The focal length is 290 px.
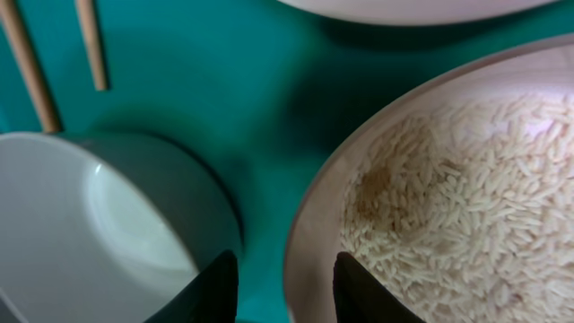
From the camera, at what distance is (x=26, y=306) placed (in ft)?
0.442

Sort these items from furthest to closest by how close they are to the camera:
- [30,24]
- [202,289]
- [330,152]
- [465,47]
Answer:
[30,24], [330,152], [465,47], [202,289]

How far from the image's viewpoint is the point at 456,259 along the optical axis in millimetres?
93

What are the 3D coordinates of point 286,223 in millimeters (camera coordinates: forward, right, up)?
(133, 1, -29)

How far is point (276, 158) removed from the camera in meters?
0.124

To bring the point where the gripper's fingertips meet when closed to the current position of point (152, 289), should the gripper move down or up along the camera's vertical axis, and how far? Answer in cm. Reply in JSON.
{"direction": "down", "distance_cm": 3.8}

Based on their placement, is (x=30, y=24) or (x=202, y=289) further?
(x=30, y=24)

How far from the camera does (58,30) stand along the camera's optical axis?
5.27 inches

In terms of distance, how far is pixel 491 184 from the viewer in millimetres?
87

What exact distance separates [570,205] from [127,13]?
17.1 centimetres

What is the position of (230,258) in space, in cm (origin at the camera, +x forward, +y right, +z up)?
(8.9, -1.6, -3.0)

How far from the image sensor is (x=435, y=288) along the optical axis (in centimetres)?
9.5

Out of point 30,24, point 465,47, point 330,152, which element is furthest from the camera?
point 30,24

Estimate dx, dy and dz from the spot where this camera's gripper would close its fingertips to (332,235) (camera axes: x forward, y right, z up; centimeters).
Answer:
(0.8, 1.7, 0.8)

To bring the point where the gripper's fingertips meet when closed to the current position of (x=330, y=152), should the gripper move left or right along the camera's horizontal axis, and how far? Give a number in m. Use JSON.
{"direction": "right", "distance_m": 0.018}

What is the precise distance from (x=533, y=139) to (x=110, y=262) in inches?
7.76

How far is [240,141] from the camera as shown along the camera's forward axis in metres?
0.126

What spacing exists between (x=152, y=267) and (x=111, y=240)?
0.027m

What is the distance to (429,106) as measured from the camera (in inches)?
3.38

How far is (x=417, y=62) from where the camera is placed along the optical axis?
0.097m

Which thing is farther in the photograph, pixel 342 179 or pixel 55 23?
pixel 55 23

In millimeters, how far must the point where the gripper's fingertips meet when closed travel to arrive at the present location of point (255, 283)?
64

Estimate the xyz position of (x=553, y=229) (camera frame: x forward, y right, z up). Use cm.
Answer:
(8.7, 8.1, -2.1)

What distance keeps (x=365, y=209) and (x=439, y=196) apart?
0.078ft

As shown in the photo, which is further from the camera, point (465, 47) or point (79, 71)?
point (79, 71)

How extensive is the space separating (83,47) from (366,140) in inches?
5.26

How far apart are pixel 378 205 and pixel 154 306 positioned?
0.136 metres
